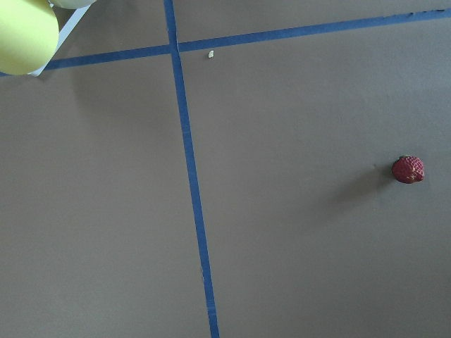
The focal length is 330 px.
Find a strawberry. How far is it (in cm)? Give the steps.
Position in the image: (407, 169)
Edge pixels: (408, 155), (408, 183)
Span in pixels = 183 - 155 = 28 px
True span: about 3.0 cm
Depth = focal length * true span / span in pixels = 330 * 3.0 / 28 = 35.4 cm
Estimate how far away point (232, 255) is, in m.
0.38
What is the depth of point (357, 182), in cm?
37.3
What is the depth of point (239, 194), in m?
0.37
